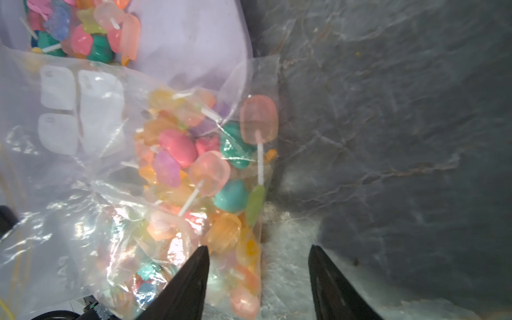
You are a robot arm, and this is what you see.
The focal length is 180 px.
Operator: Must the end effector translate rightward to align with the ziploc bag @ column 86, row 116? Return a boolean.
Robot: false
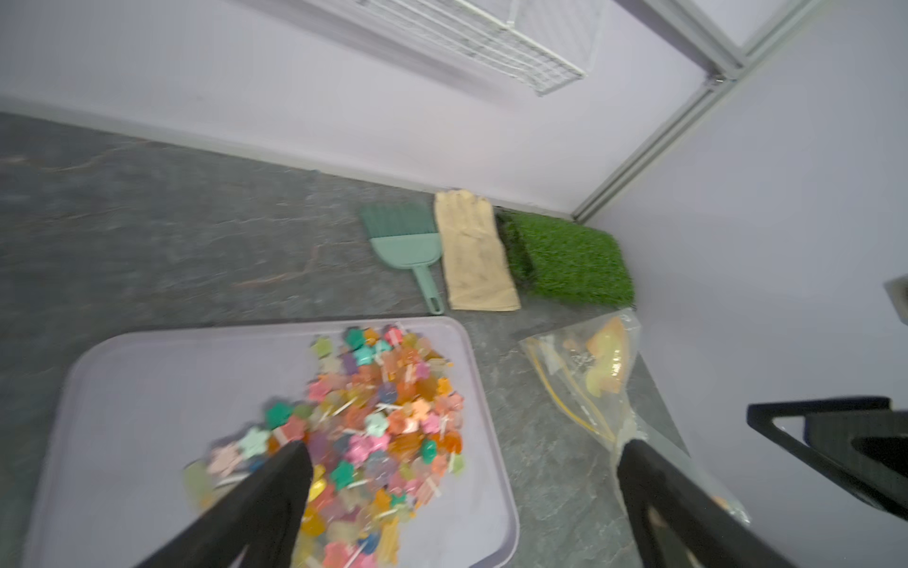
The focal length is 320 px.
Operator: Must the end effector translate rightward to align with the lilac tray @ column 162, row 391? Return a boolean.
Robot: false
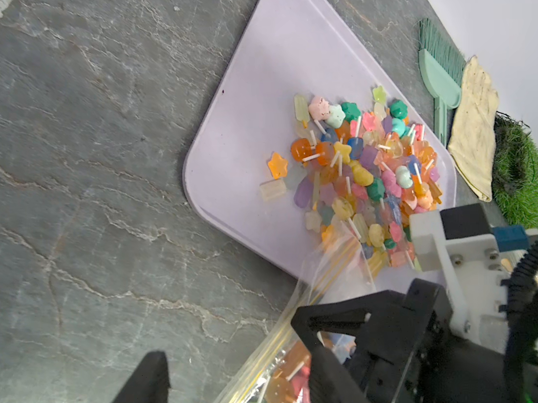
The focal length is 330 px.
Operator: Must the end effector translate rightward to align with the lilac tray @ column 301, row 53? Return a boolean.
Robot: true
